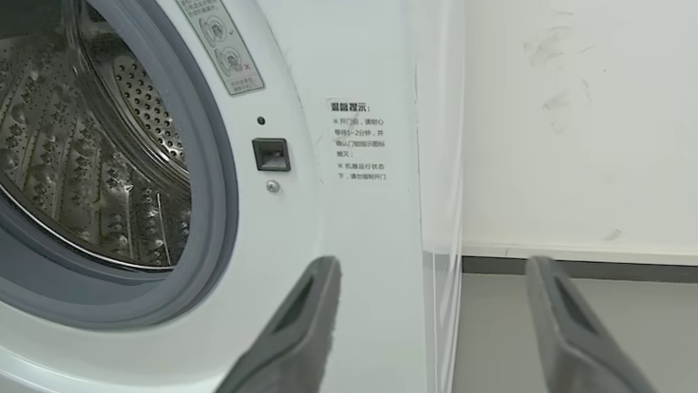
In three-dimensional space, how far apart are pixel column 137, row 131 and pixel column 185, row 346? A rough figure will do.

It comes to 0.39 metres.

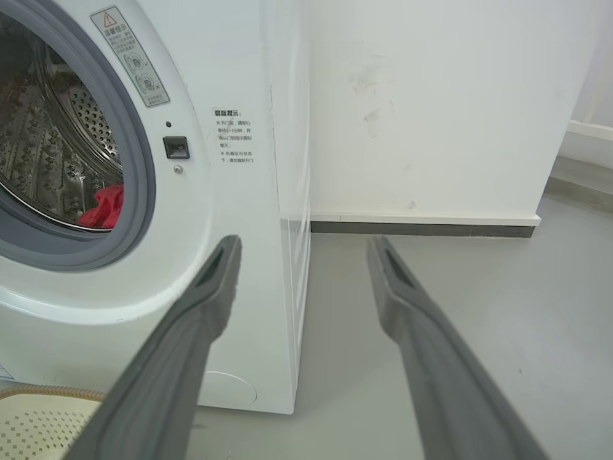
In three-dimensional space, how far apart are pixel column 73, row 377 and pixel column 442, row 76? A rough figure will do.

It comes to 1.00 metres.

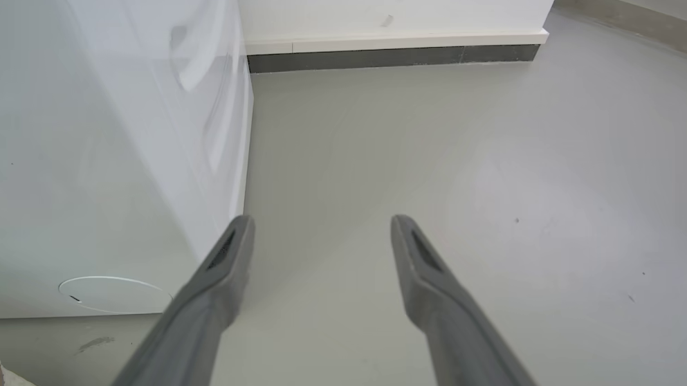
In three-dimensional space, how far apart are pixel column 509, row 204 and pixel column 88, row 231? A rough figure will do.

It comes to 0.58 metres.

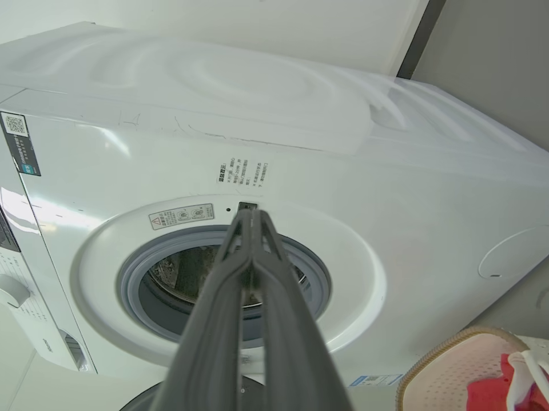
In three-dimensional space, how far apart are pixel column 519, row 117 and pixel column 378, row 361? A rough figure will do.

It comes to 0.55 metres.

